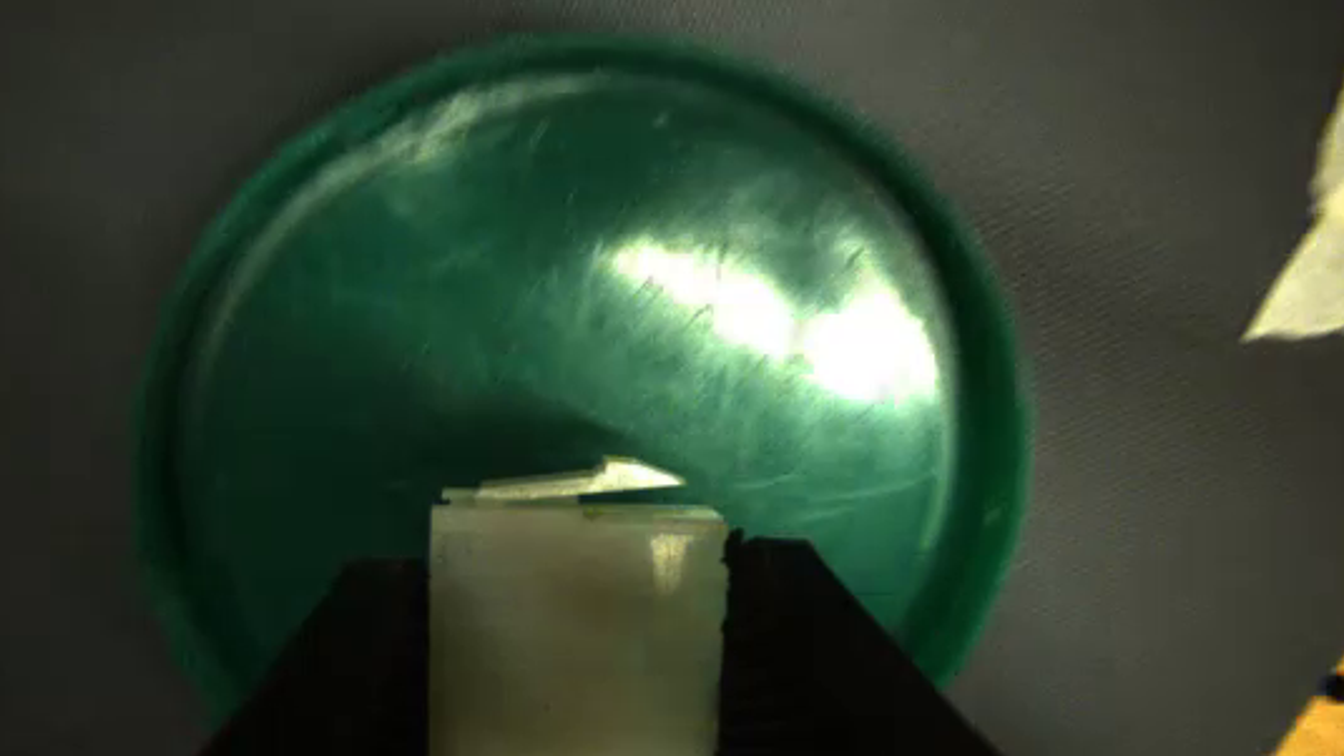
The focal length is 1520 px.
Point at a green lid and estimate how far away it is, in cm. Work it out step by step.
Pixel: (526, 282)
Opposite edges: (143, 387), (1011, 345)
Size in pixels = √((1011 - 143)² + (387 - 345)²) = 869 px
Actual size ≈ 9.2 cm
Distance from the camera = focal length · actual size / size in pixels = 1520 · 9.2 / 869 = 16.1 cm
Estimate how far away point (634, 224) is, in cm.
15.9
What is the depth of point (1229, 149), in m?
0.167
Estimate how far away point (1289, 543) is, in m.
0.179
